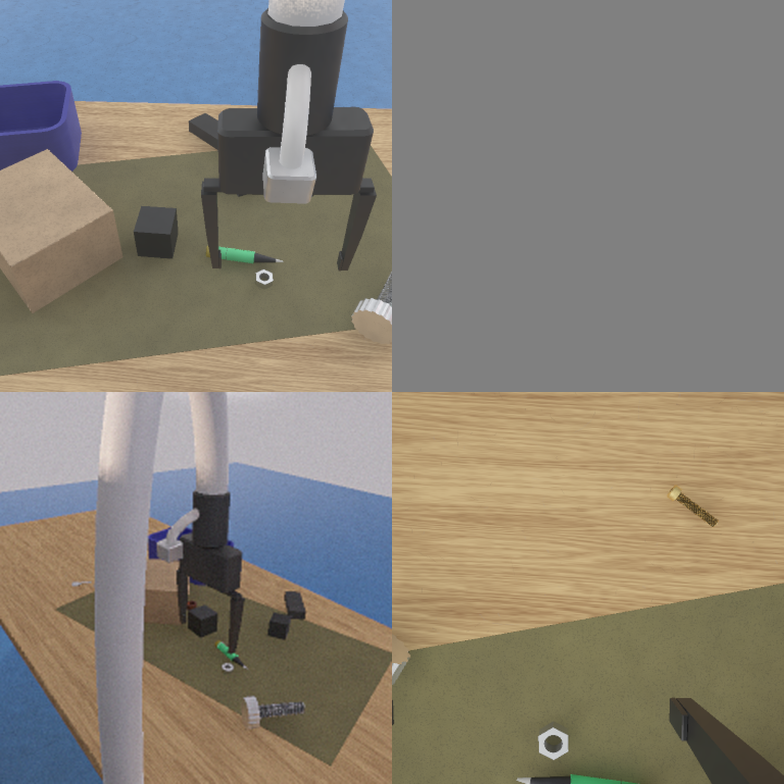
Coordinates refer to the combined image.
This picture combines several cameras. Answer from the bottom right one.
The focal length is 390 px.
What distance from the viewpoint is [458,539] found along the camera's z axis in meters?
0.253

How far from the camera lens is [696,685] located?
270mm

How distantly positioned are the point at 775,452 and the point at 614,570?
130 mm

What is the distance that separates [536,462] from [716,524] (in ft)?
0.410

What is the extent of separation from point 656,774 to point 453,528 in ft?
0.713

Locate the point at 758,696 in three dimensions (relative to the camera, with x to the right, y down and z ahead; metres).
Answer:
(0.117, 0.075, 0.273)

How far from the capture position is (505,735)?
26.6 cm

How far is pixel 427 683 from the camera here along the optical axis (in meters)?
0.260

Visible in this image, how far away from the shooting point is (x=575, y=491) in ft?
0.834

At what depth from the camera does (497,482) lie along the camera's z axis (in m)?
0.251

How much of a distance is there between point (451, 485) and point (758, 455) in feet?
0.656

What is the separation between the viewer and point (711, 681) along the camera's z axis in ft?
0.885

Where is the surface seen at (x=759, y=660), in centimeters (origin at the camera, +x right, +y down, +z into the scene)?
(11.7, 4.9, 27.0)

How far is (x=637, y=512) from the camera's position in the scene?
257 mm
